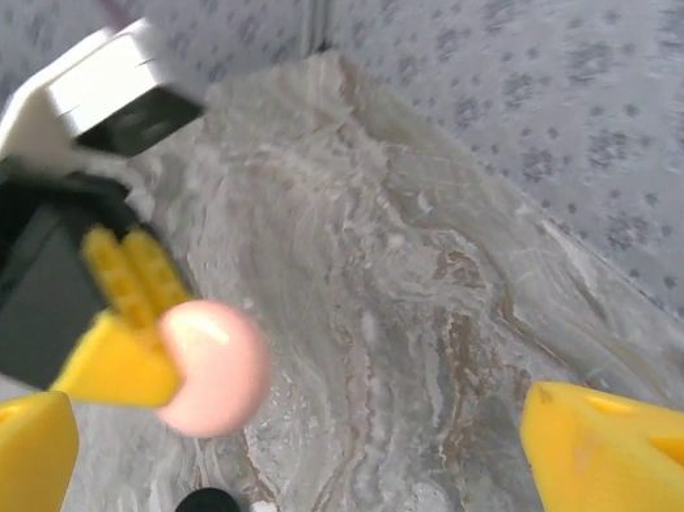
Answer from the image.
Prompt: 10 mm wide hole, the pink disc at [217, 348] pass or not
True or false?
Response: false

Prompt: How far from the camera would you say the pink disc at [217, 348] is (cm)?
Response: around 17.5 cm

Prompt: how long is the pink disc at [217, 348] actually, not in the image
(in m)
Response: around 0.047 m

